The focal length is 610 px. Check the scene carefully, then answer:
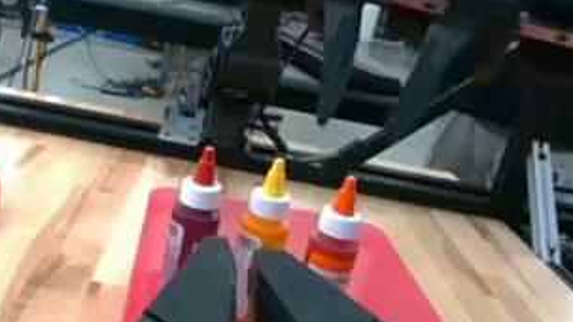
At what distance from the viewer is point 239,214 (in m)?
0.539

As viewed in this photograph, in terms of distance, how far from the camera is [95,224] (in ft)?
1.864

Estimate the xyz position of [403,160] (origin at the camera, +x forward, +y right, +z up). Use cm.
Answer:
(102.5, 18.3, 0.1)

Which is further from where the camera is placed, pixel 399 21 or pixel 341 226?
pixel 341 226

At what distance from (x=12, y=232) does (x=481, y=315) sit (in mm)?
438

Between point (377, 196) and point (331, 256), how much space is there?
0.446 m

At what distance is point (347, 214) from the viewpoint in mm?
439

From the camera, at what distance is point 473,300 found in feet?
2.069

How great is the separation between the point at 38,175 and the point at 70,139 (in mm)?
142

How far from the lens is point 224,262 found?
3.68 inches

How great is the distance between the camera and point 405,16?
296 mm

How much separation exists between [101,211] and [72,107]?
0.301 m

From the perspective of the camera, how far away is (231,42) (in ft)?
2.425

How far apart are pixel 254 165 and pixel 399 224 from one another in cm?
20.2

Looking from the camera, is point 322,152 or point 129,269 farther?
point 322,152

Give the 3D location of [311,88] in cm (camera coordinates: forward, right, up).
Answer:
(119.4, 4.2, 13.9)

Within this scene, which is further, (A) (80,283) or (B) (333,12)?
(A) (80,283)

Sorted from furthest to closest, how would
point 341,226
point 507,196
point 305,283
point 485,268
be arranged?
point 507,196
point 485,268
point 341,226
point 305,283

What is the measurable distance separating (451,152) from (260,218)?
63.7cm

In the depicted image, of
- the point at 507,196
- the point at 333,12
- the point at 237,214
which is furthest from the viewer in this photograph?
the point at 507,196

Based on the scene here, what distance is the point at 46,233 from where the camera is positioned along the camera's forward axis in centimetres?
52.4

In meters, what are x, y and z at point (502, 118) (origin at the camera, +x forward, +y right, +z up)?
(0.903, 0.293, 0.059)

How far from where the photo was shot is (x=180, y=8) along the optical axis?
1.131 metres
